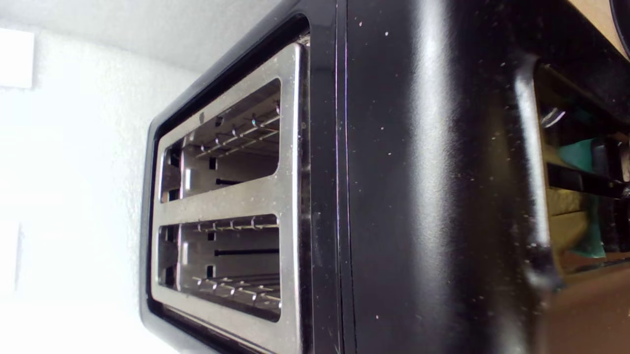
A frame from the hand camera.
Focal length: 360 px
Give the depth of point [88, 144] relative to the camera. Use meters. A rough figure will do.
0.37 m
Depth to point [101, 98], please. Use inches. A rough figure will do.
15 in
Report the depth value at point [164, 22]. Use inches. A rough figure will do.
16 in
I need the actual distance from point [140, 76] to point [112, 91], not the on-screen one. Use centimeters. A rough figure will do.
4 cm
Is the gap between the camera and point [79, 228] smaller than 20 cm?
No
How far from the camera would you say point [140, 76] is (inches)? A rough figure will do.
17 in
